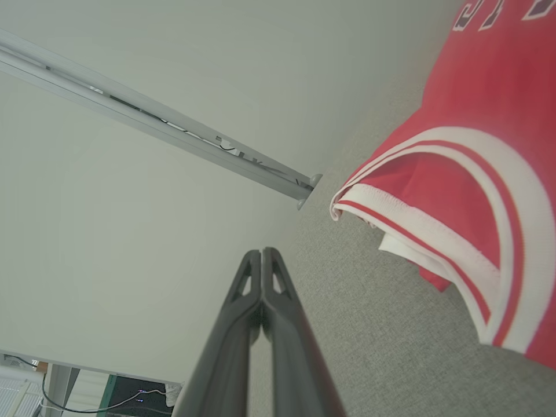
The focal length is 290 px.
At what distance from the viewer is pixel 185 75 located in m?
0.612

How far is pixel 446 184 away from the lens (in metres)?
0.160

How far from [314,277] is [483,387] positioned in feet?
0.618

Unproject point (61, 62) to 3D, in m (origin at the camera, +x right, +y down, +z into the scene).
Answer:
(-0.439, -0.297, 0.564)

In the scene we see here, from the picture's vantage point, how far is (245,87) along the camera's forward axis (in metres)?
0.636

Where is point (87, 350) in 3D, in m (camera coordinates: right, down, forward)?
(-0.712, 0.529, 0.977)

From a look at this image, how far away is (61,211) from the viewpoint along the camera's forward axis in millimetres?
715

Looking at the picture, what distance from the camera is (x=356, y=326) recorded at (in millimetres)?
240

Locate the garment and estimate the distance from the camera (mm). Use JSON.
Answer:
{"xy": [525, 145], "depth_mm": 126}

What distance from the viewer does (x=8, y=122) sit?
601mm

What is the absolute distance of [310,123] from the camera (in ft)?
2.263

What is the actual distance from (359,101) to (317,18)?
0.190 m

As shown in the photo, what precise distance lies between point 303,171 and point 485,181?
62.4 cm

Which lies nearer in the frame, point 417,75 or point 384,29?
point 417,75

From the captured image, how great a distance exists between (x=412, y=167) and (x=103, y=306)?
103.2 cm

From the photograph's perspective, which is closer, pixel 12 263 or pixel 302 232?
pixel 302 232

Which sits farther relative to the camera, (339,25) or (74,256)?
(74,256)

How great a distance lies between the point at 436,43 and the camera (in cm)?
31.8
